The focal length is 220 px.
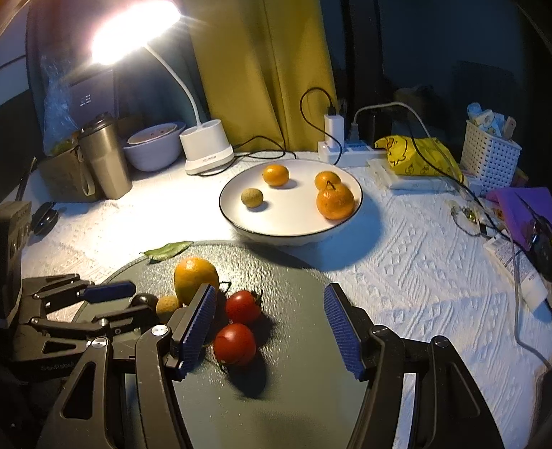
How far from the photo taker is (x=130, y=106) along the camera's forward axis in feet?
1.385

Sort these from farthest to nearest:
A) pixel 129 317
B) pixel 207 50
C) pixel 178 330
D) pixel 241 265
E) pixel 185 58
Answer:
pixel 185 58, pixel 207 50, pixel 241 265, pixel 129 317, pixel 178 330

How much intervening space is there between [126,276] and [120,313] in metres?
0.099

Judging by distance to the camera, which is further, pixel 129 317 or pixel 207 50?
pixel 207 50

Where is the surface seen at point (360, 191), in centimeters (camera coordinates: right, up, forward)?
(10.3, 4.0, 25.3)

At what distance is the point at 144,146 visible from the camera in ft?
1.173

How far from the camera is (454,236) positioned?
0.211m

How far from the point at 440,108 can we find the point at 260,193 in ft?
1.639

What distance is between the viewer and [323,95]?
1.125 ft

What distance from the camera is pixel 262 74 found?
32.9cm

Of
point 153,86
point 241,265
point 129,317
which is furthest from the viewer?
point 153,86

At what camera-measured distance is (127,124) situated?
416mm

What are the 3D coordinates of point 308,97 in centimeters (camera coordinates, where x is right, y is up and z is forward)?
(6.0, 23.2, 35.4)

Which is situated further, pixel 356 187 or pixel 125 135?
pixel 125 135

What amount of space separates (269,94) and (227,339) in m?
0.401

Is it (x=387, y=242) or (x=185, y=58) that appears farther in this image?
(x=185, y=58)

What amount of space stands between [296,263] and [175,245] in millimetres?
146

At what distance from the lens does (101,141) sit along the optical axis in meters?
0.281

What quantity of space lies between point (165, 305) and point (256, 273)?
90mm

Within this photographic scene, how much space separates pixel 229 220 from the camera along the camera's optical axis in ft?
0.755

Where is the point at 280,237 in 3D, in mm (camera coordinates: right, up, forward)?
(4, -12, 204)

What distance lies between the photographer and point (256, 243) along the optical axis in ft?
0.789

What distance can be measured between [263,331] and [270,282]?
0.159 feet
